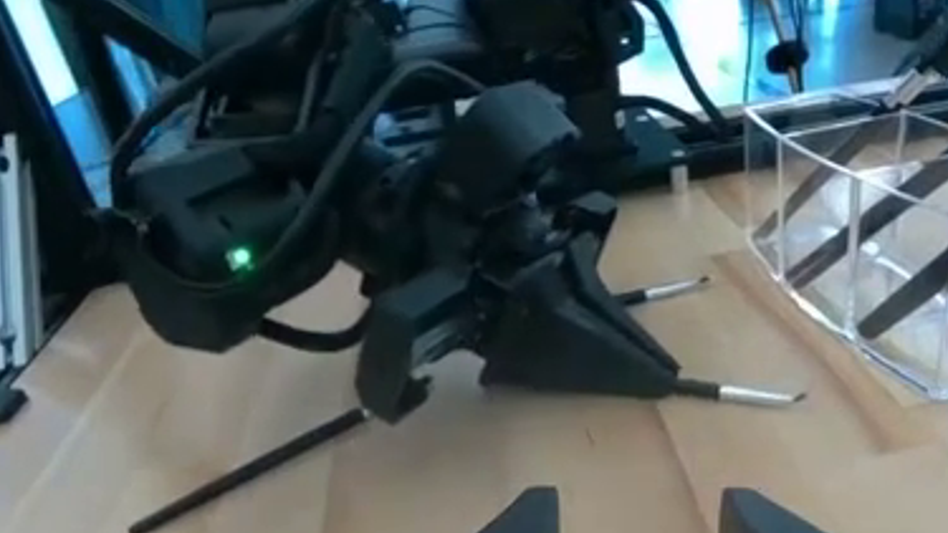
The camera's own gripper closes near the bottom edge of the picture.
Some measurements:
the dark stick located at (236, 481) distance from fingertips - 271 mm
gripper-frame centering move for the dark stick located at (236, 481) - 148 mm left and 100 mm down
